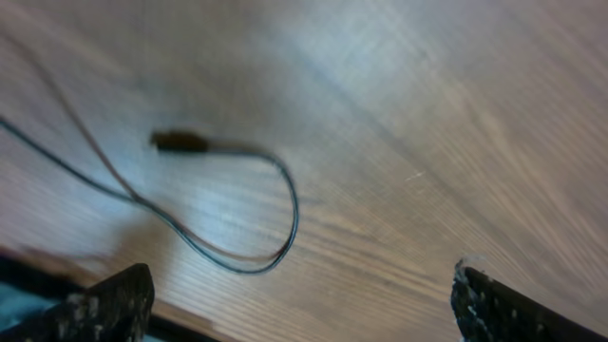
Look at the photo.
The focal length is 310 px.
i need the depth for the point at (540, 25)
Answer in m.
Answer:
0.258 metres
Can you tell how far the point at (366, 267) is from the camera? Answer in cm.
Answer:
33.6 centimetres
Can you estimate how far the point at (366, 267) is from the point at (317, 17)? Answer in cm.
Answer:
25.0 centimetres
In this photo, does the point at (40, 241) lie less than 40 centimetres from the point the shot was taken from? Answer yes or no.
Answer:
yes
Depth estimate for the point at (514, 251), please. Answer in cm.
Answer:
36.1 centimetres
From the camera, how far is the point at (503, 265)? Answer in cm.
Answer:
36.8 centimetres
